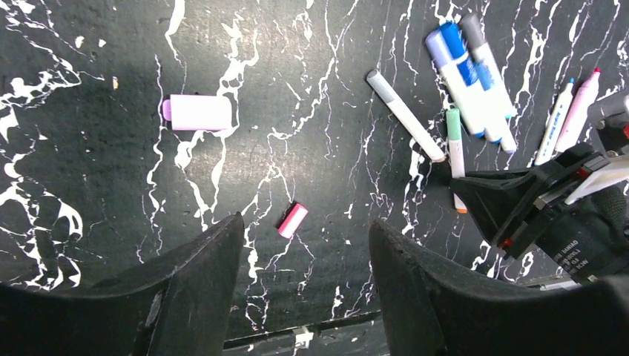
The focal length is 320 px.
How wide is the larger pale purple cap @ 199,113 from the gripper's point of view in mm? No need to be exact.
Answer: 24
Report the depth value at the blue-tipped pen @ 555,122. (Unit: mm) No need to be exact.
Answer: 378
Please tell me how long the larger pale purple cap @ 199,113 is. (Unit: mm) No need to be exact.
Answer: 48
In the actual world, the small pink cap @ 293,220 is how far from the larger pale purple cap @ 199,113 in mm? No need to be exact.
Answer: 122
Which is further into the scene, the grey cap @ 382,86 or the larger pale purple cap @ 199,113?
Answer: grey cap
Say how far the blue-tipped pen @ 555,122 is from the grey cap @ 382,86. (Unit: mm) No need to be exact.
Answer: 255
